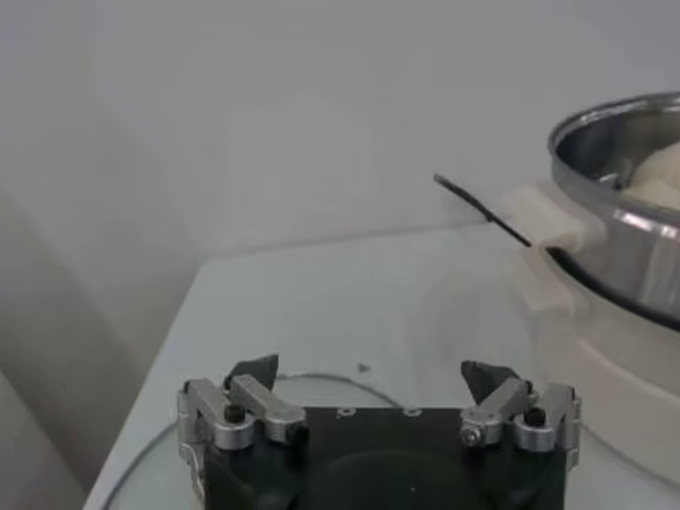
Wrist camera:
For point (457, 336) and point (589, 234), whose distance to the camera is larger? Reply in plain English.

Farther: point (457, 336)

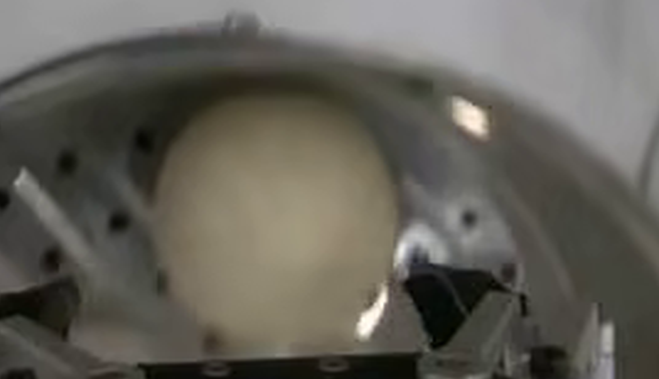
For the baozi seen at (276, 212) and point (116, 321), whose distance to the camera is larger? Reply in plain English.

Farther: point (116, 321)

